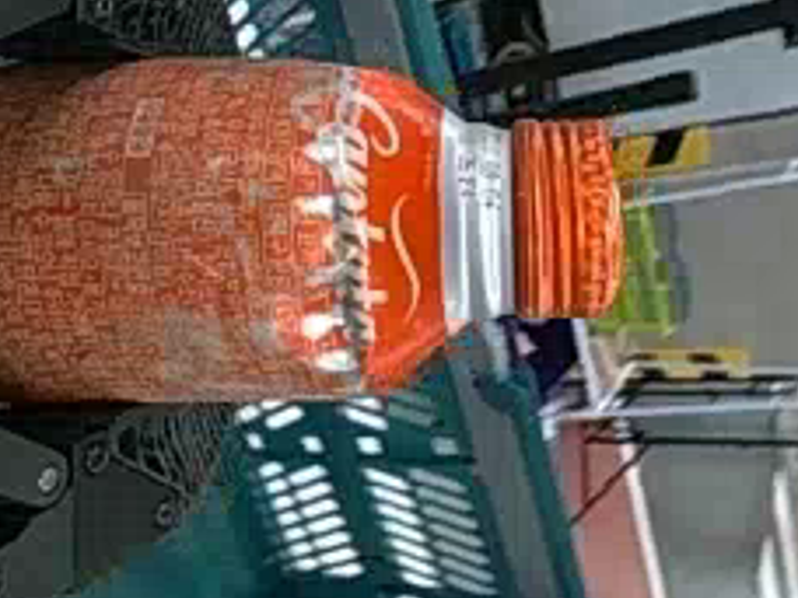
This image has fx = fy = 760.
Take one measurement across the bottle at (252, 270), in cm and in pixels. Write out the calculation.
Actual size ~ 6.0 cm
Opposite edges: (252, 64), (252, 396)
Apparent size = 396 - 64 = 332 px
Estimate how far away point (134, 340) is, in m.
0.129
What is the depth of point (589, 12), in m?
2.068
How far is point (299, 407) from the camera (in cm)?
47.1
